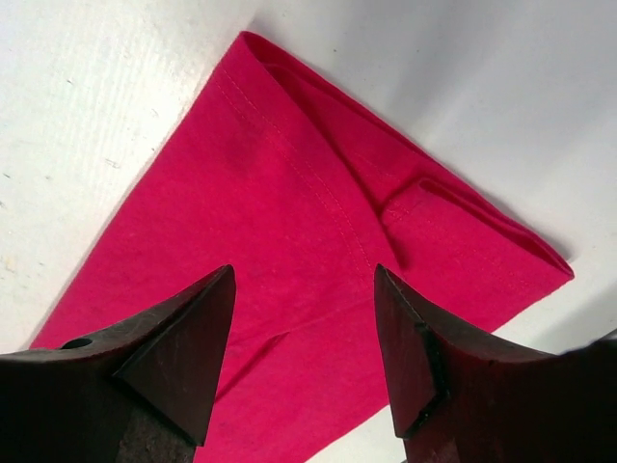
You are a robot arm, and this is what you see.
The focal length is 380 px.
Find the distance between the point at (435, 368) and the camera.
0.070 metres or so.
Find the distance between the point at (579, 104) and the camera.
0.157 metres or so.
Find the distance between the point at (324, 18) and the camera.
0.145 metres or so.
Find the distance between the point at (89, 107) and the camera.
0.170 metres or so.
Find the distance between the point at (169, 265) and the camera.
0.217 metres or so.
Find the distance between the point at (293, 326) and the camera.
0.233 metres or so.
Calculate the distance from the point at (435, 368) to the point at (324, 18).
About 0.132 metres.
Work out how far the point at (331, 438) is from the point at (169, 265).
I get 0.197 metres.
